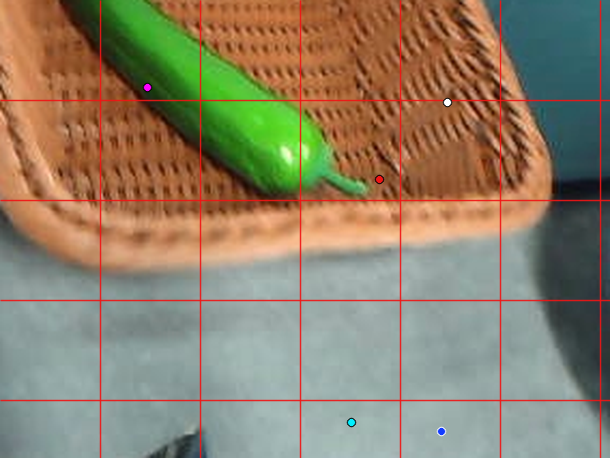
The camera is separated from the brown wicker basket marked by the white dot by 38.6 cm.
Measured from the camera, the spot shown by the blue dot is 36.0 cm away.
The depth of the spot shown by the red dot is 39.4 cm.
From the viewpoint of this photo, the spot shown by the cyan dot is 35.0 cm away.
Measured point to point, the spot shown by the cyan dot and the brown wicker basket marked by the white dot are 13.2 cm apart.
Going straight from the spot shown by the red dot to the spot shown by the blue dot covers 10.4 cm.
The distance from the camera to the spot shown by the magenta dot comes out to 36.2 cm.
